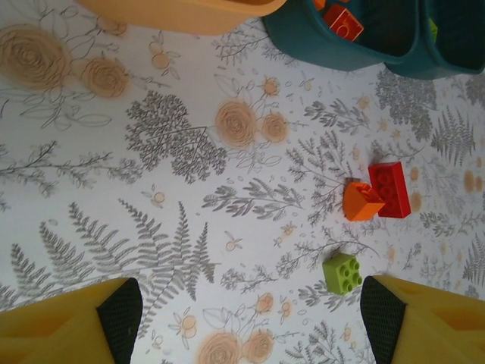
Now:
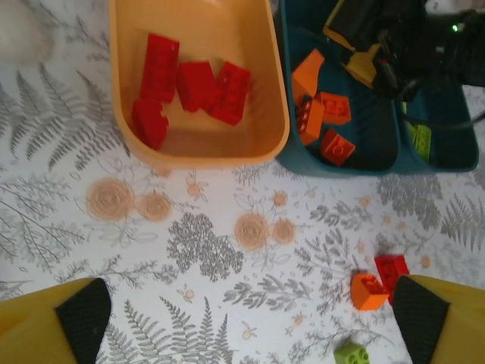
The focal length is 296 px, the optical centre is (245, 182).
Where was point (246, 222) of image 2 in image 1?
[230, 112]
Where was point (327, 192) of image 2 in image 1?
[325, 87]
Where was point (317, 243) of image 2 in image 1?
[311, 146]
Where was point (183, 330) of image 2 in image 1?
[153, 240]
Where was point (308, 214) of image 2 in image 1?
[303, 111]
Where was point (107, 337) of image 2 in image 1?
[46, 250]
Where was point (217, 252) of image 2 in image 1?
[193, 146]
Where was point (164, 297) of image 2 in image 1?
[124, 200]
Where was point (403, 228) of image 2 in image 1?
[397, 137]
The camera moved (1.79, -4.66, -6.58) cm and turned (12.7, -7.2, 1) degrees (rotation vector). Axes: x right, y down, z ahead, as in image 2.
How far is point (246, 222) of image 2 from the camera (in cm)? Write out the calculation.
In image 1: (230, 112)
Lens distortion: small
Without the rotation = (230, 112) rotated by (-12.7, 7.2, -1) degrees = (267, 179)
Parallax in y = 179 - 222 = -43 px
Pixels from centre = 179 - 182 = -3 px
Depth = (focal length * move down - pixels from centre * move ahead) / parallax = (296 * (-4.66) - (-3) * (-6.58)) / (-43) = (-1379.36 - 19.74) / (-43) = -1399.1 / (-43) = 32.5 cm
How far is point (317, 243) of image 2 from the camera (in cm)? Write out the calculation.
In image 1: (311, 146)
Lens distortion: small
Without the rotation = (311, 146) rotated by (-12.7, 7.2, -1) degrees = (351, 210)
Parallax in x = 351 - 317 = 34 px
Pixels from centre = 351 - 245 = 106 px
Depth = (focal length * move right - pixels from centre * move ahead) / parallax = (296 * 1.79 - 106 * (-6.58)) / 34 = (529.84 - (-697.48)) / 34 = 1227.32 / 34 = 36.1 cm
